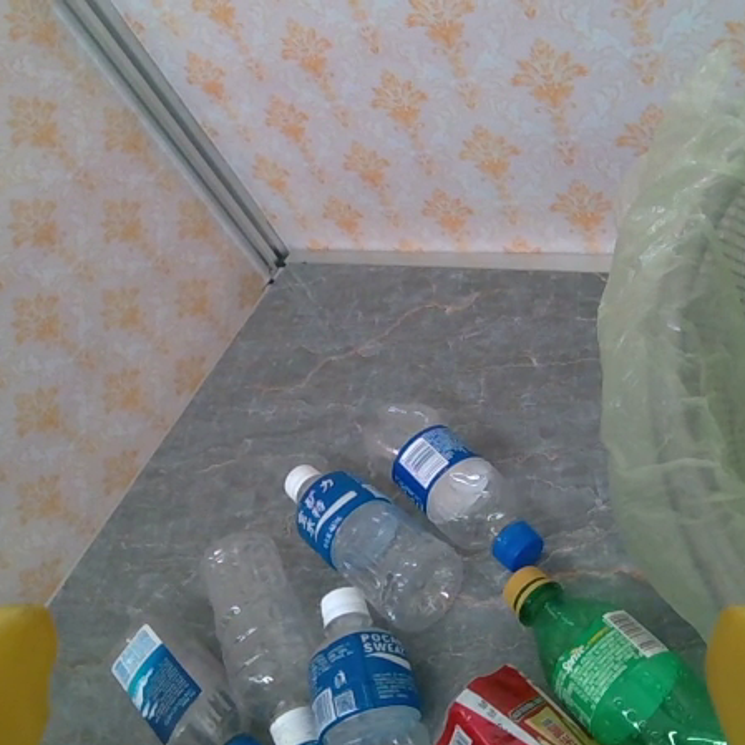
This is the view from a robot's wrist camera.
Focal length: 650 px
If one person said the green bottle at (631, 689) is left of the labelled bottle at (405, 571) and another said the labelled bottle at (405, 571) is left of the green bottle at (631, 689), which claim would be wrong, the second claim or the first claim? The first claim
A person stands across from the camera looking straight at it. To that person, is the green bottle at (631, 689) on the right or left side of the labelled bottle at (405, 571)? Left
